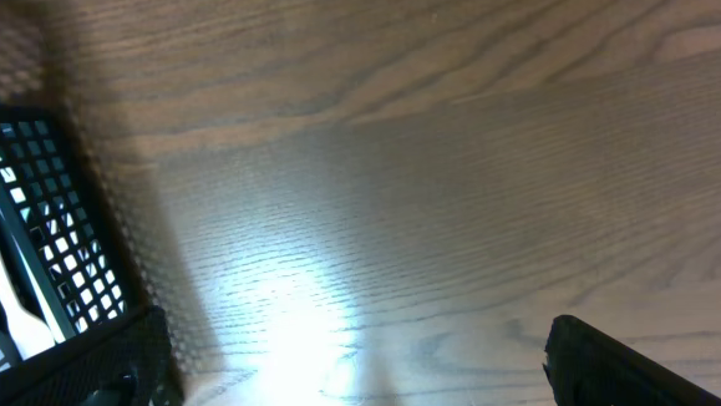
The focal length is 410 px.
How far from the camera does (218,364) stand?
1.098ft

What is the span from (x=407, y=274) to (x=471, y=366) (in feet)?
0.332

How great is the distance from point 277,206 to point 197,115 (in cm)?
8.6

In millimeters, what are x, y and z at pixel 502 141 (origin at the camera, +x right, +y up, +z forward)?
(103, 45, 295)

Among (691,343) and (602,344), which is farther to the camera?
(691,343)

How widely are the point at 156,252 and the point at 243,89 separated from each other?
14.3 cm

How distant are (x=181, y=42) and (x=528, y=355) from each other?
36.1cm

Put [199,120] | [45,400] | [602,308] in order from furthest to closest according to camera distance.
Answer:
[602,308] → [199,120] → [45,400]

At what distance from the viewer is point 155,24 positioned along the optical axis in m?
0.267

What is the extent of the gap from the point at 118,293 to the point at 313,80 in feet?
0.686

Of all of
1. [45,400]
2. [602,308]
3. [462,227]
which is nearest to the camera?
[45,400]

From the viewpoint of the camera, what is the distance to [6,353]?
30.4cm

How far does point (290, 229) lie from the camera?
307mm

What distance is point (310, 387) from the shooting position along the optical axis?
343 millimetres

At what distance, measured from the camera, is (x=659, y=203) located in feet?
1.018

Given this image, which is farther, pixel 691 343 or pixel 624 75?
pixel 691 343

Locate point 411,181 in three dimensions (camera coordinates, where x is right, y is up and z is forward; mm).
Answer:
(38, 16, 300)

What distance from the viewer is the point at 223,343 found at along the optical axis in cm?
33.0

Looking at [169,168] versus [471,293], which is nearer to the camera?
[169,168]

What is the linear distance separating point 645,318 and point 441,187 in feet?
0.677

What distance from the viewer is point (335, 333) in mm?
330

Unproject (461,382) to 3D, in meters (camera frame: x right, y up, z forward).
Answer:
(0.085, -0.152, 0.346)

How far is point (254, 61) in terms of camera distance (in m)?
0.276
